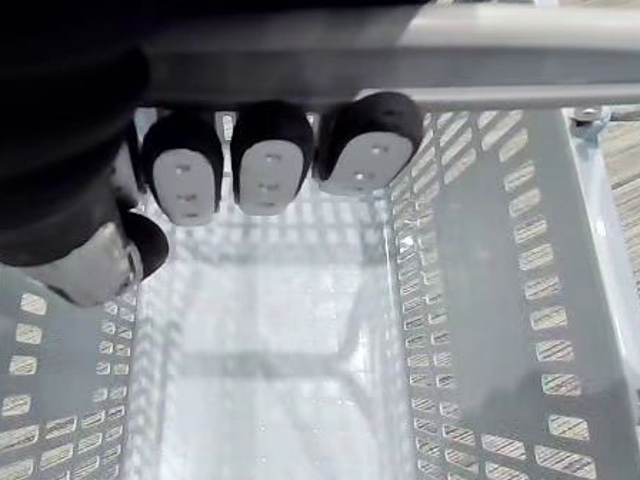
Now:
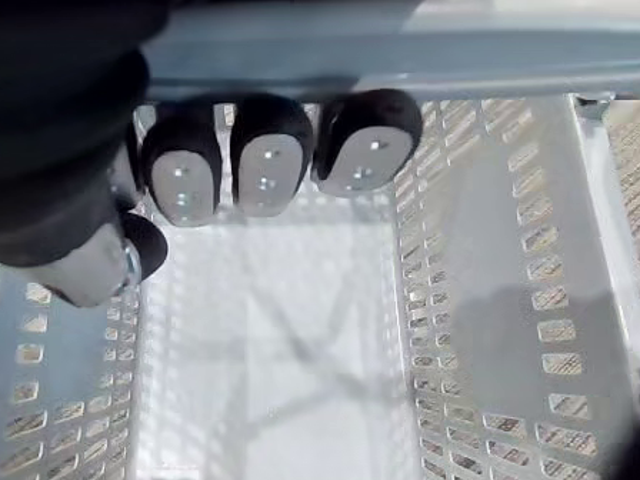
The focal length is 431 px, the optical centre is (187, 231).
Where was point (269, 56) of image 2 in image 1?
moved
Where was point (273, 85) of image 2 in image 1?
moved
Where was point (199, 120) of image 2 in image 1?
on the gripper
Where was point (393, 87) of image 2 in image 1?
on the gripper
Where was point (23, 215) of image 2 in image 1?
on the gripper
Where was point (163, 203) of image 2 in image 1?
on the gripper
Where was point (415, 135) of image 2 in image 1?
on the gripper
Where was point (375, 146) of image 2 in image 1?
on the gripper
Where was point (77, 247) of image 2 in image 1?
on the gripper
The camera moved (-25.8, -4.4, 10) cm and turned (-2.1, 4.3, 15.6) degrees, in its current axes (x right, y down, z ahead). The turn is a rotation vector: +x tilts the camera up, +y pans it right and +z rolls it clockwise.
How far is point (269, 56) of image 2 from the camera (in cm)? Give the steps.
Match in image 1: it moved, so can't triangulate
Estimated depth ≈ 8.2 cm
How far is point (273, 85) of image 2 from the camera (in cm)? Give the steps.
Match in image 1: it moved, so can't triangulate
Estimated depth ≈ 8.7 cm
